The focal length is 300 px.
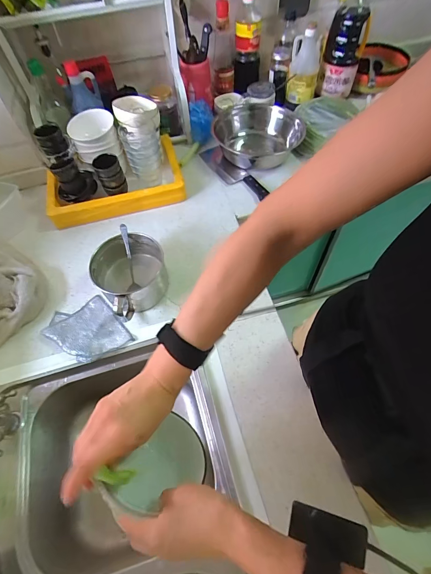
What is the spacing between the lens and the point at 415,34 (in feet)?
3.30

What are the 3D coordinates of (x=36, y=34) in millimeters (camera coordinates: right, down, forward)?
(-443, -624, 754)

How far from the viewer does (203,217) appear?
2.504 feet

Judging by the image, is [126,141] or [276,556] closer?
[276,556]

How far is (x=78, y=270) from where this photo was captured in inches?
27.54

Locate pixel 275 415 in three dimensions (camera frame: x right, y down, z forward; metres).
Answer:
(0.103, 0.219, 0.513)

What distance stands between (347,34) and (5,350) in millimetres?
1165

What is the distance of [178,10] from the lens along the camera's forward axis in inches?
34.49

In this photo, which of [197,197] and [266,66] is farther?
[266,66]

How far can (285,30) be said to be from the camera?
2.963 ft

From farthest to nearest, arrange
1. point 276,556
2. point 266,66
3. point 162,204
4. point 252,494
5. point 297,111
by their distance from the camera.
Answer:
point 266,66 → point 297,111 → point 162,204 → point 252,494 → point 276,556

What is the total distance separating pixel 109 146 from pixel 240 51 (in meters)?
0.52

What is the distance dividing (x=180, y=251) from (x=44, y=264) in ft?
1.05

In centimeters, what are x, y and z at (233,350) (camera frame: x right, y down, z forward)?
(3.4, 12.1, 57.6)

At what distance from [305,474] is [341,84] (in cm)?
106.9

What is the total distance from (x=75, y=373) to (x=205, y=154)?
70.1 centimetres

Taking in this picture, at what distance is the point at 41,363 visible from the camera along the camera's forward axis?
58.5cm

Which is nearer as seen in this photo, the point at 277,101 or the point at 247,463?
the point at 247,463

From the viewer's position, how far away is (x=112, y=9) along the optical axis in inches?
28.82

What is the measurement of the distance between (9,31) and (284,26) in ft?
2.47

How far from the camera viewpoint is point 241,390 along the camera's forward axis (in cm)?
54.1

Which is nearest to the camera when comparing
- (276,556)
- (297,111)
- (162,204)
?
(276,556)

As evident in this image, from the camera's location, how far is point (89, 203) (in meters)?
0.74
